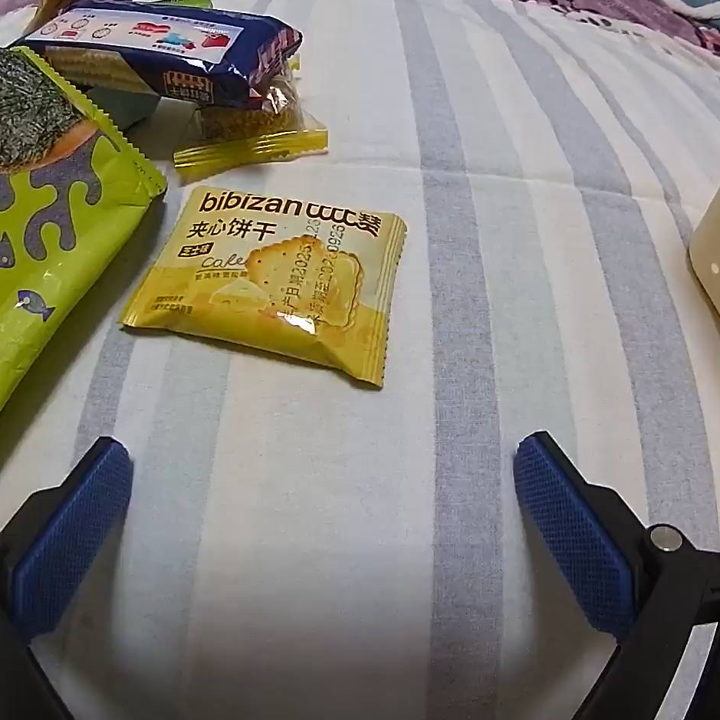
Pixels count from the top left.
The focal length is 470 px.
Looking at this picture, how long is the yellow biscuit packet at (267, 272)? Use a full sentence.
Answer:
The physical length of the yellow biscuit packet at (267, 272) comes to roughly 0.071 m.
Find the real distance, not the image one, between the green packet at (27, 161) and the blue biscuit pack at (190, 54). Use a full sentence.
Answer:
The blue biscuit pack at (190, 54) lies at a distance from the green packet at (27, 161) of about 0.065 m.
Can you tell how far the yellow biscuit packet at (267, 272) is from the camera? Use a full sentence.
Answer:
The distance from the camera to the yellow biscuit packet at (267, 272) is 0.128 m.
